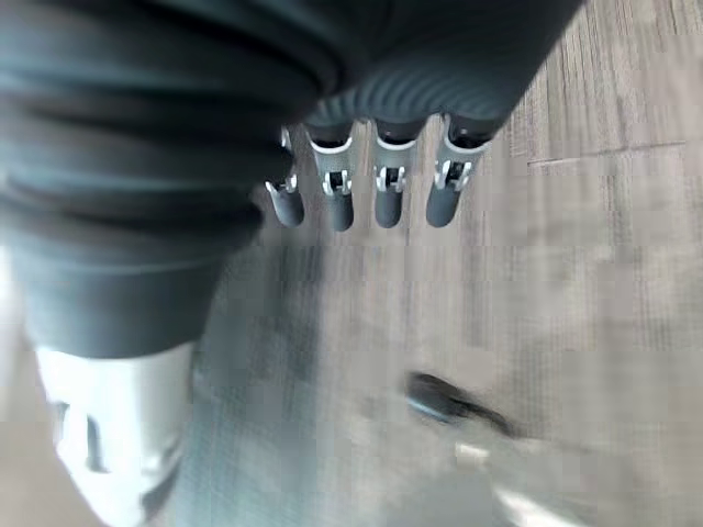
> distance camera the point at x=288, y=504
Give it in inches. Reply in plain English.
25.4 in or so.
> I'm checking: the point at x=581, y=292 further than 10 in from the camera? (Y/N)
Y.
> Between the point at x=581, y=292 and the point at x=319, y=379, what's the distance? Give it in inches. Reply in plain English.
I get 18.5 in.
